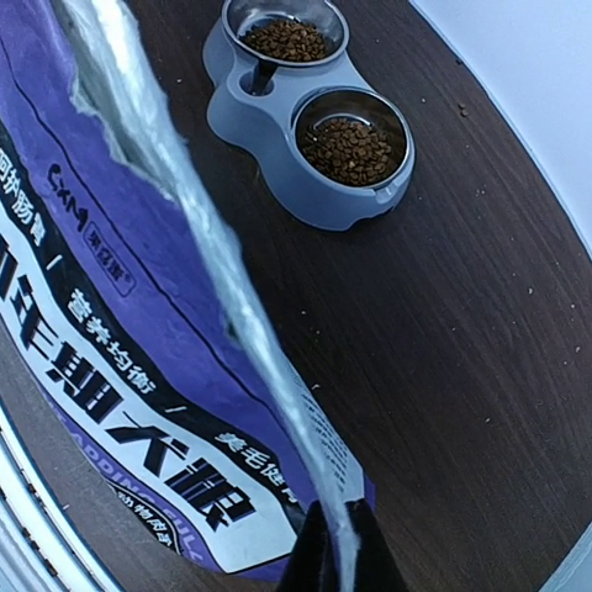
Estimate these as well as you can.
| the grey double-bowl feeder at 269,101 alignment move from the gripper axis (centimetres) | left 6 / up 11 |
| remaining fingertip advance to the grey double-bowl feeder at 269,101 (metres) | 0.34 |
